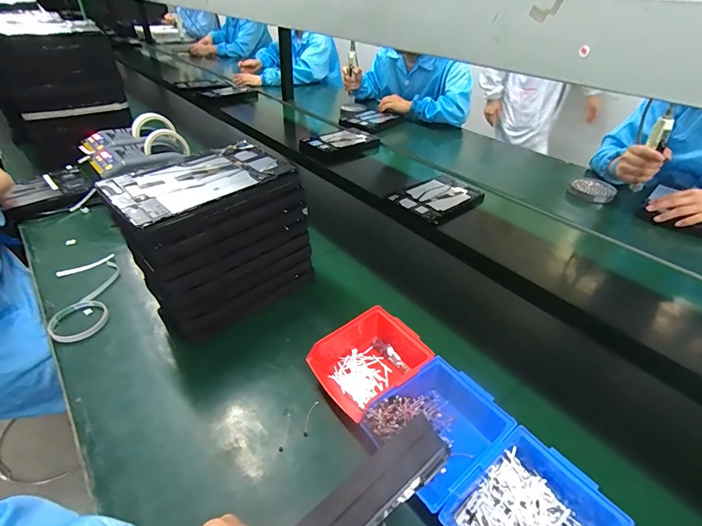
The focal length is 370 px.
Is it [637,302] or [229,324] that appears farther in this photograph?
[637,302]

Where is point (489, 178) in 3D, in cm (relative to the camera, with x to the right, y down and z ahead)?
(57.6, -35.4, 152.3)

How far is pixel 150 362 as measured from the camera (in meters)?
0.547

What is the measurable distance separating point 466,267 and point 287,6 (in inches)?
22.37

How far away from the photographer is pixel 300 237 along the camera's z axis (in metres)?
0.620

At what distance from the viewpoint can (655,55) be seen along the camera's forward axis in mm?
215

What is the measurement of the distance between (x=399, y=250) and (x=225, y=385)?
1.506 ft

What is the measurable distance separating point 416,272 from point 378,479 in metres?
0.641

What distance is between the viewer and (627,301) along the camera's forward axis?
1142 mm

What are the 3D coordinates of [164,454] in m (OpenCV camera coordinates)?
(-0.229, 0.235, 0.448)

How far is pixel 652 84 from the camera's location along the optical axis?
21.9 cm

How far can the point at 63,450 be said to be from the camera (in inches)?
46.73

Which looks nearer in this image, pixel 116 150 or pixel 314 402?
pixel 314 402

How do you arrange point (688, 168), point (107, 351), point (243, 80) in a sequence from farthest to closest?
point (243, 80), point (688, 168), point (107, 351)

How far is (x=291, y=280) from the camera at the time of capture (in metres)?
0.648

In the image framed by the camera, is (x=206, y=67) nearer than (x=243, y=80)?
No

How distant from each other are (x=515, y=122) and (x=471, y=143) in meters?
0.343

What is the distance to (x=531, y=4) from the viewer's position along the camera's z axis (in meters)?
0.252

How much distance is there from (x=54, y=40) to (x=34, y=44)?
72mm

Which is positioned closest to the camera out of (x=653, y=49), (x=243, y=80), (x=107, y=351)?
(x=653, y=49)

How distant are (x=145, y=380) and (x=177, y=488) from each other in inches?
6.58

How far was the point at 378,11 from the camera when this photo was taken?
350 mm

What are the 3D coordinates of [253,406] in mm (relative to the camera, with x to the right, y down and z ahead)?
(-131, 193, 493)
